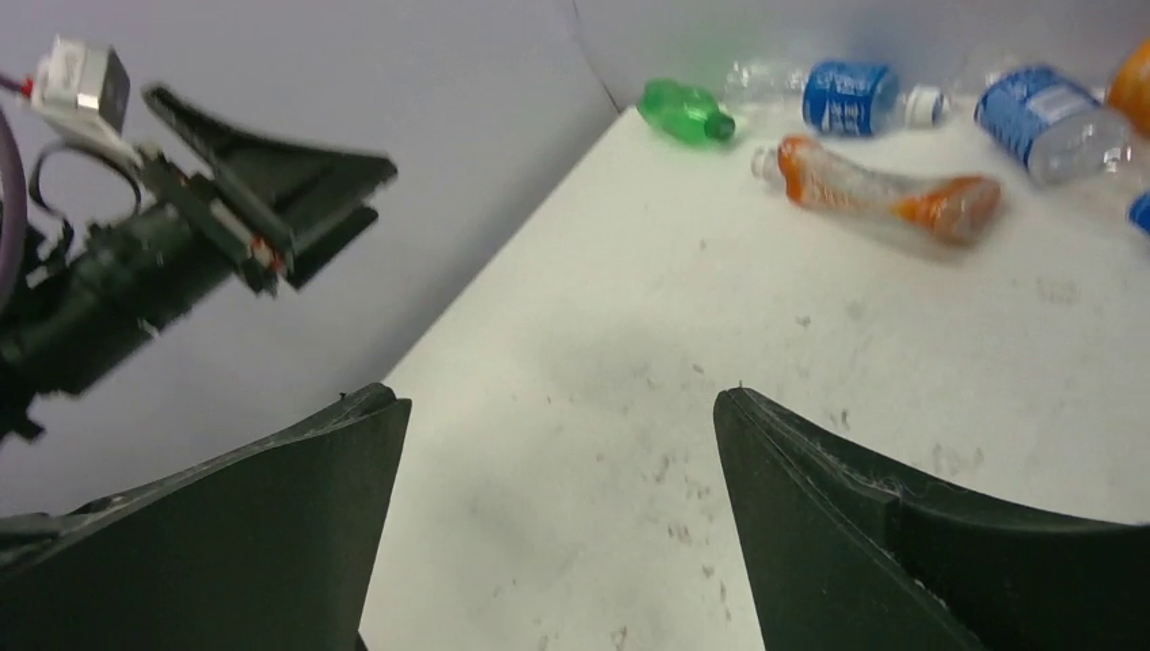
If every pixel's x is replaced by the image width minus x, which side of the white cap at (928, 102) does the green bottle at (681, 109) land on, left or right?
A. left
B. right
B
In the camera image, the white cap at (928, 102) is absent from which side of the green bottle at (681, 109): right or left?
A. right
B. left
B
